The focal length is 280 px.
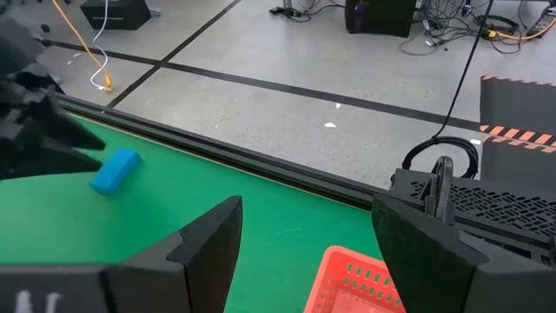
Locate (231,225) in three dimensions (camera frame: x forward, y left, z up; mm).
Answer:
(88, 15, -21)

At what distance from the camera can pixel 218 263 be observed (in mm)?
77

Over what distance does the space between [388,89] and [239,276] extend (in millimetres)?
1741

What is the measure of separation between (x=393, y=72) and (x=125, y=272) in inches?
81.10

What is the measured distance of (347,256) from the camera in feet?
0.690

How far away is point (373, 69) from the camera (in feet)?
6.225

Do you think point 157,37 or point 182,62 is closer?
point 182,62

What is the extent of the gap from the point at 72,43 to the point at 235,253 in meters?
3.326

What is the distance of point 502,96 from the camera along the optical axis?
1597 millimetres

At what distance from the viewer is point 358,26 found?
7.223ft

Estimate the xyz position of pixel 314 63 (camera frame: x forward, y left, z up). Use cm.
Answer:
(200.6, -24.8, 67.8)

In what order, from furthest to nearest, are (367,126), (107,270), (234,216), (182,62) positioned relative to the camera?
1. (182,62)
2. (367,126)
3. (234,216)
4. (107,270)

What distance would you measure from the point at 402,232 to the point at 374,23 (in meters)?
2.418

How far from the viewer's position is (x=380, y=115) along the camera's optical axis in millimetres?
1617

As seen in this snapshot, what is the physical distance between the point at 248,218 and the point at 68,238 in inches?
7.98

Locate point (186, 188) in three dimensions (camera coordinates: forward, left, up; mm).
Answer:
(340, 113, -37)

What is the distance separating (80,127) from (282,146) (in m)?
1.247

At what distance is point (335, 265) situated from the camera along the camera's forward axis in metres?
0.217

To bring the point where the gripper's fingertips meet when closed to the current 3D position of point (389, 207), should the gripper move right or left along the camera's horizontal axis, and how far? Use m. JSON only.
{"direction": "right", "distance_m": 0.025}

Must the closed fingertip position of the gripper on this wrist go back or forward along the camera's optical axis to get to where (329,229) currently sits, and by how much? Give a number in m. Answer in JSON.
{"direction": "forward", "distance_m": 0.178}

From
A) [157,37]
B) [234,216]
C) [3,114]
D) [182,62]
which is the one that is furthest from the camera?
[157,37]

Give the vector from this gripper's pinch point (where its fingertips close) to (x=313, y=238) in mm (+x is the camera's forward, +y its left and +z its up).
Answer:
(174, -23, -63)

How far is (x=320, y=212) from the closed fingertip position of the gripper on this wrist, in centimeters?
19.8

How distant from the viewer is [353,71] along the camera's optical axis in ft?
6.251

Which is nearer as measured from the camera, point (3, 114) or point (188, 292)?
point (188, 292)

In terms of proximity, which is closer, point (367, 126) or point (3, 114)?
point (3, 114)

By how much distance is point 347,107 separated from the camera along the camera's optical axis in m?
1.686
